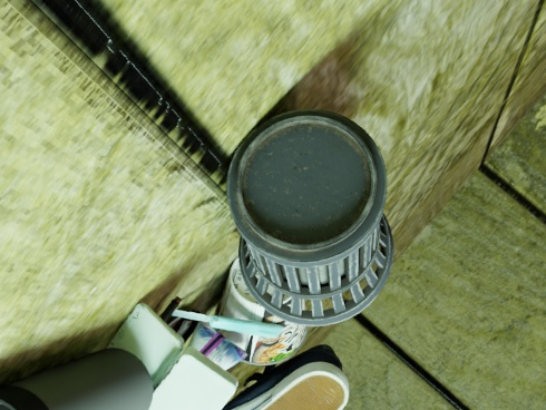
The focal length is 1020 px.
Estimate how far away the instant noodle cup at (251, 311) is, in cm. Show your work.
Edges: (228, 272), (302, 345)
Actual span ≈ 13.1 cm
Span in pixels = √((302 - 228)² + (345 - 272)²) = 104 px
Distance from the camera = focal length × actual span / span in pixels = 1020 × 13.1 / 104 = 128.5 cm
